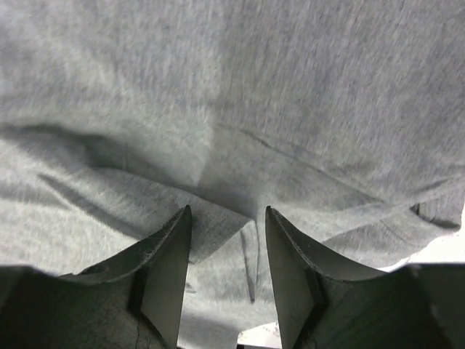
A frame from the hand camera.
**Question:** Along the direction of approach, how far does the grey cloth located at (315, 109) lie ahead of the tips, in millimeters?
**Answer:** 25

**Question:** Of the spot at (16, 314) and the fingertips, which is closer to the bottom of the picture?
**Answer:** the spot at (16, 314)

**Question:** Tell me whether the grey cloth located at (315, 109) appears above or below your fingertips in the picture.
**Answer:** above

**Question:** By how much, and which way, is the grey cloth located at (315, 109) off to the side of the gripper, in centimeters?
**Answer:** 4.0 to the right

